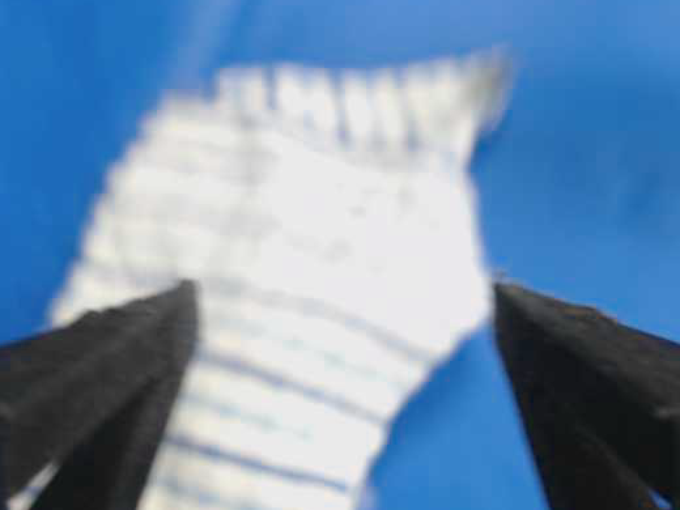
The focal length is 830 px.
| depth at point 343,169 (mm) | 308 |
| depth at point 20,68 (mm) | 341 |
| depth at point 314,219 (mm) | 295 |
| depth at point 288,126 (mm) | 320 |
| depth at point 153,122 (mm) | 324 |
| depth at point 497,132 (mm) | 335 |
